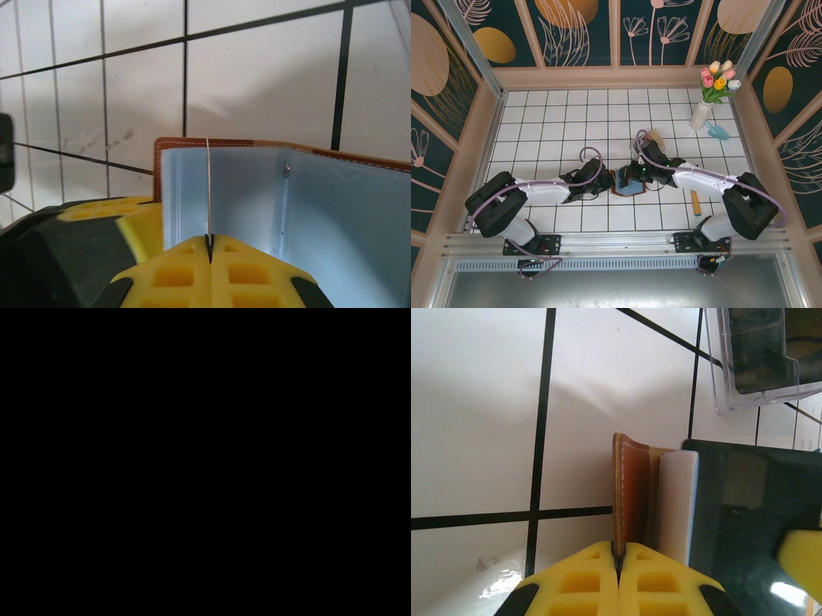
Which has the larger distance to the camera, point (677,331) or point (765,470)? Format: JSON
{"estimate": "point (677,331)"}
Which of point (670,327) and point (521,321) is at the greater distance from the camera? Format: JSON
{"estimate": "point (670,327)"}
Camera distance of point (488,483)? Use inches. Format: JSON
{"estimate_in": 3.6}
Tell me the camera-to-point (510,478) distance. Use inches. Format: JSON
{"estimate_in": 3.8}
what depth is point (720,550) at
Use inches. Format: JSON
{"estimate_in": 3.9}
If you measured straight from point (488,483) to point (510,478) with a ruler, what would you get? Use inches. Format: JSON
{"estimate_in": 0.3}
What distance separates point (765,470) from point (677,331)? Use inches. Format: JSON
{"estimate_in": 3.9}
